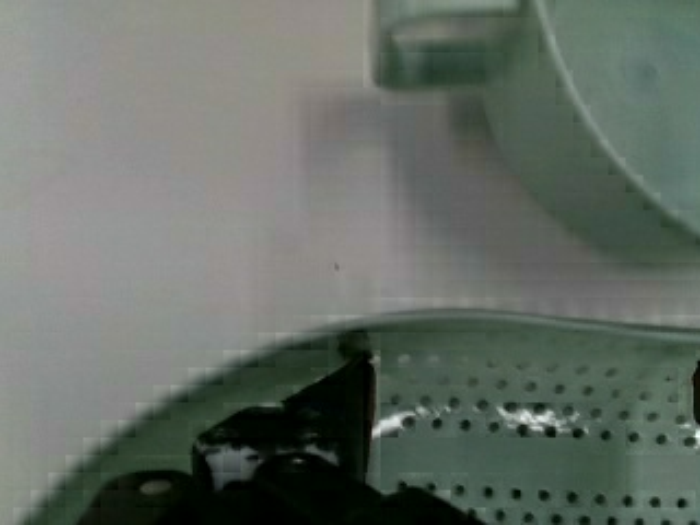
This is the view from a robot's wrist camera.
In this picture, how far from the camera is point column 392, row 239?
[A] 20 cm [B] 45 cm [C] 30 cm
[A] 20 cm

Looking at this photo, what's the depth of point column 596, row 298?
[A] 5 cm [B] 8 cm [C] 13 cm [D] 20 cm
[D] 20 cm

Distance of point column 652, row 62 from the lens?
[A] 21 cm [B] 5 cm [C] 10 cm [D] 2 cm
[A] 21 cm

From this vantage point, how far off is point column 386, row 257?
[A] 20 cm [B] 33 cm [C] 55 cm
[A] 20 cm

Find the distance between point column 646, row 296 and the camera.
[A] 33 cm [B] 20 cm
[B] 20 cm

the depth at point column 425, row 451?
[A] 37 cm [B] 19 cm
[B] 19 cm

